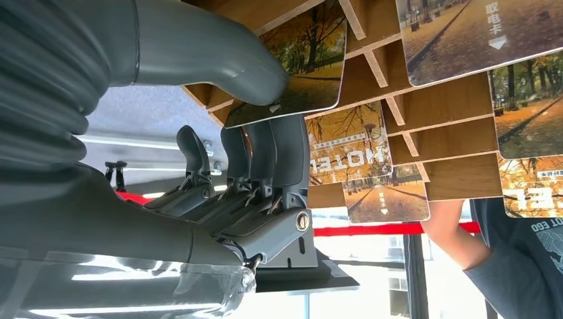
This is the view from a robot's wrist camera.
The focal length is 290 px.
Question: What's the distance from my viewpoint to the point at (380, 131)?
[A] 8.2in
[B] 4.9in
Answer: [B] 4.9in

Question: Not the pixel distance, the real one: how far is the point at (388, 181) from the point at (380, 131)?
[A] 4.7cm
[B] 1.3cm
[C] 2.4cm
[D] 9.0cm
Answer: [A] 4.7cm

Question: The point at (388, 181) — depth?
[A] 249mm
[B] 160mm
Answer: [B] 160mm

